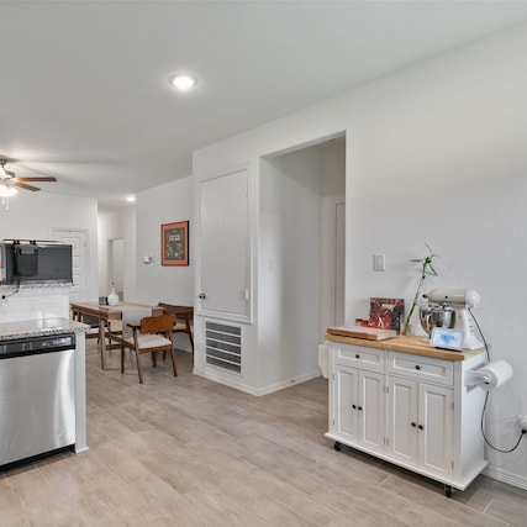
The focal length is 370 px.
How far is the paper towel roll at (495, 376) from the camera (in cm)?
203.0
